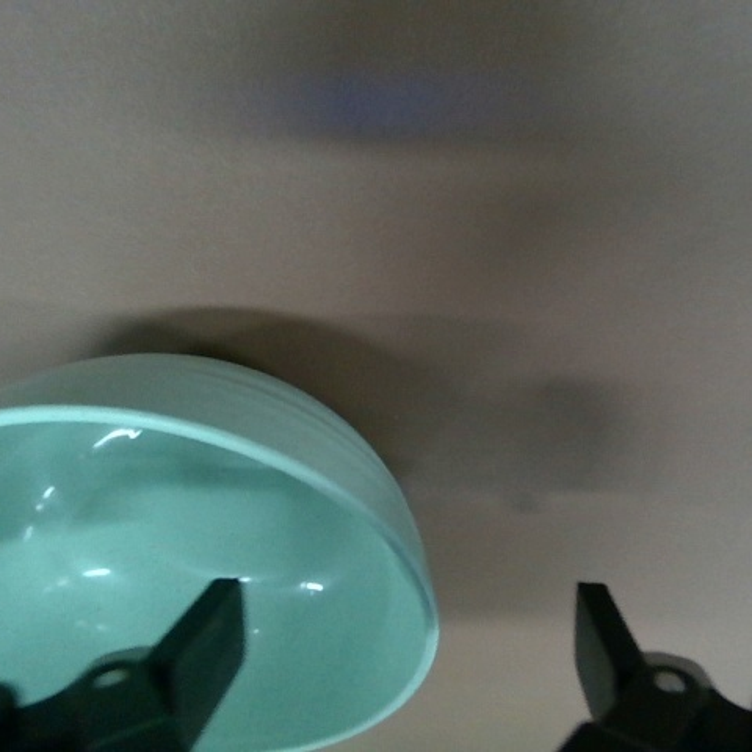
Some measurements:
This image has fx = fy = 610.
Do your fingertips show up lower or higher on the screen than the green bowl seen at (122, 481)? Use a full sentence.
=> The fingertips are lower in the frame.
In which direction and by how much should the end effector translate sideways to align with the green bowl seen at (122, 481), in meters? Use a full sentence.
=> Lining my fingers up with the green bowl seen at (122, 481) takes a sideways move of 0.09 m to the left.
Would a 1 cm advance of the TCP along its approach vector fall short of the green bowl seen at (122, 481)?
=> yes
